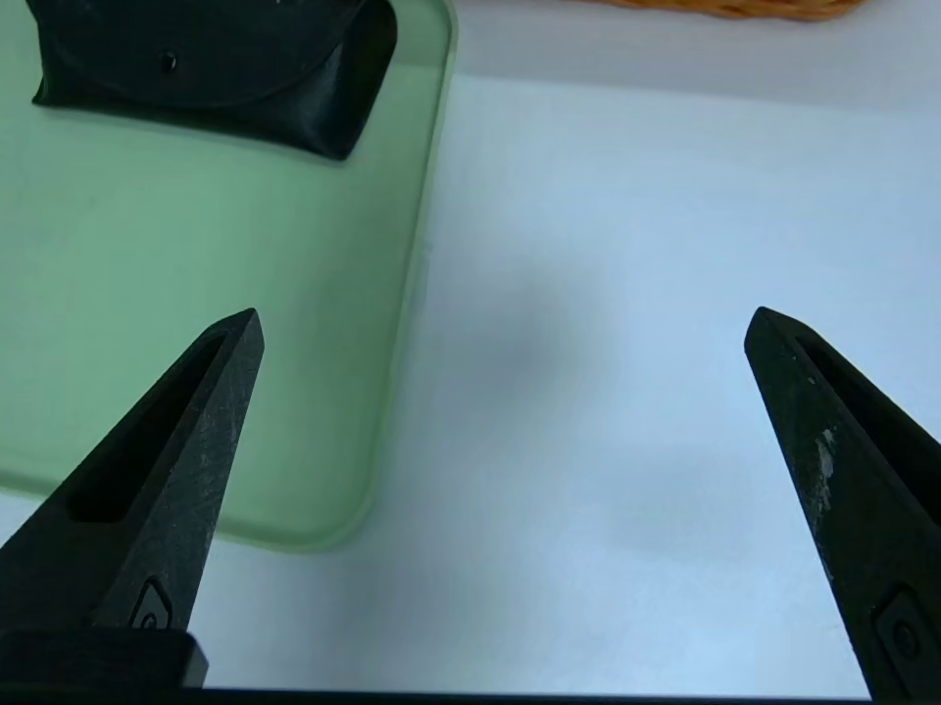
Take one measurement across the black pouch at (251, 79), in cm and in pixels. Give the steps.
True size ≈ 16.4 cm
Edge pixels: (42, 79), (381, 79)
Apparent size = 381 - 42 = 339 px
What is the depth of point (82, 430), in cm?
29.1
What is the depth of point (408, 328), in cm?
28.2
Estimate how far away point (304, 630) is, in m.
0.27
